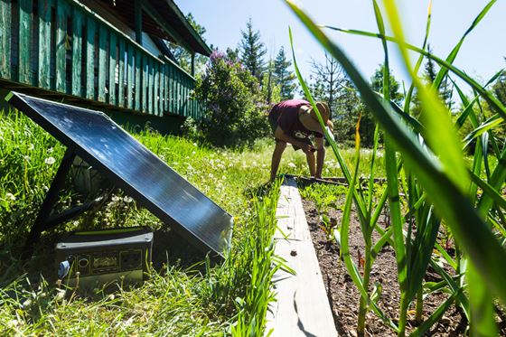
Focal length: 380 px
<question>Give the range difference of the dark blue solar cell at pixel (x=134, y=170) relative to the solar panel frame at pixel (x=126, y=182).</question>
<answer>0.28 m</answer>
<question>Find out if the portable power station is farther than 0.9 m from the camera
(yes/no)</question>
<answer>yes</answer>
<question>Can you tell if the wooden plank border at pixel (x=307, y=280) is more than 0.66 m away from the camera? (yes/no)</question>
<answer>yes</answer>
